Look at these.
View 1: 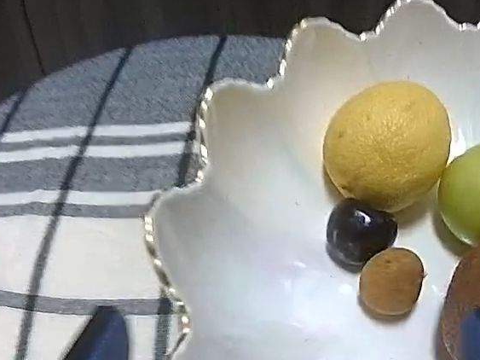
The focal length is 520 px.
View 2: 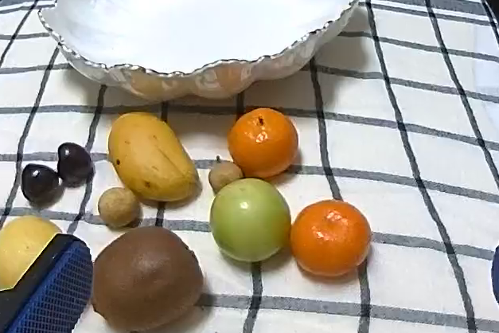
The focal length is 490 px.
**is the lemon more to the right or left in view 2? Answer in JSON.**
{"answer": "left"}

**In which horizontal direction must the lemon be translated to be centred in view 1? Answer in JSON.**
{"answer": "left"}

